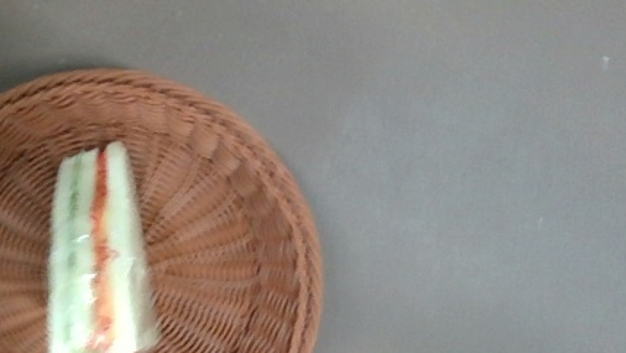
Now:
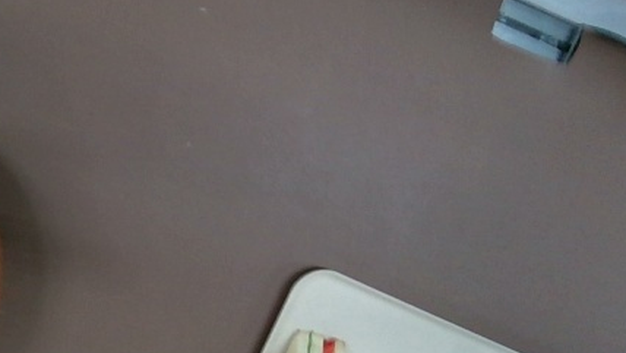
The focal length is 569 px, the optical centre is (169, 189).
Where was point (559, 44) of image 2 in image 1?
out of view
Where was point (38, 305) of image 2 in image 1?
out of view
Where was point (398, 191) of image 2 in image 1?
out of view
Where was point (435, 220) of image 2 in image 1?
out of view
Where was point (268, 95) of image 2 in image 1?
out of view
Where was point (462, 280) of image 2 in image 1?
out of view
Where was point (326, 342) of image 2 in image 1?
out of view
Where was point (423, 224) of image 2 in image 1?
out of view
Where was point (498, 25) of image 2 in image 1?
out of view
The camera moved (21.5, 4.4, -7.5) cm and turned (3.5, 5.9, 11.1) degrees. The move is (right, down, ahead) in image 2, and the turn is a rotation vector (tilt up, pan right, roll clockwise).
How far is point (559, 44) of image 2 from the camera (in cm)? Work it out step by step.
Match in image 1: out of view, so can't triangulate
Depth by eye: about 53.2 cm
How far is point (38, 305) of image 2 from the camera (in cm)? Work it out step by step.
Match in image 1: out of view, so can't triangulate
Depth by eye: about 51.8 cm
